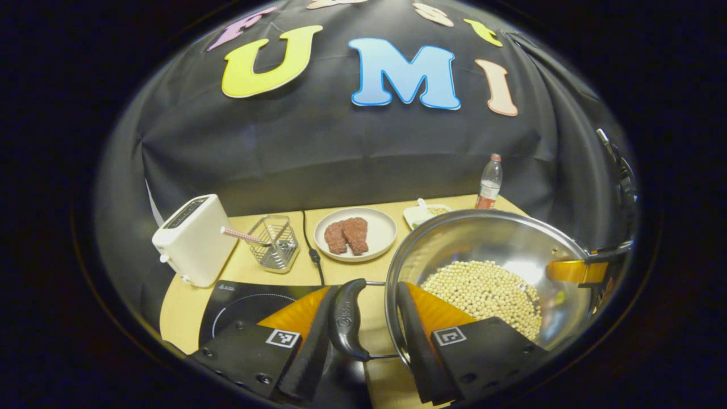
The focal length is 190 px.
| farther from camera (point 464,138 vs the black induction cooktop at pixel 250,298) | Point 464,138. |
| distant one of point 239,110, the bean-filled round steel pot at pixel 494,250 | Point 239,110. |
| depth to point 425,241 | 20.3 cm. |
